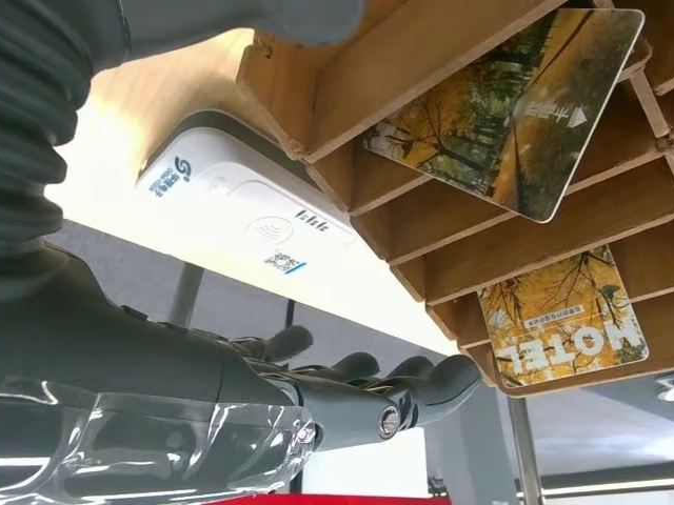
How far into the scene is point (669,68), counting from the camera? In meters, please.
0.118 meters, roughly.
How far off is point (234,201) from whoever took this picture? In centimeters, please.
I'd estimate 26.5 centimeters.
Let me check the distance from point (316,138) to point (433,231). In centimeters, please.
Just about 5.5 centimeters.
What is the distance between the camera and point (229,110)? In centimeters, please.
24.3 centimeters from the camera.
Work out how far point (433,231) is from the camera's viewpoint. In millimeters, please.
It's roughly 171 millimeters from the lens.
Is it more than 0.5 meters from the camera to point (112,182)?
No.
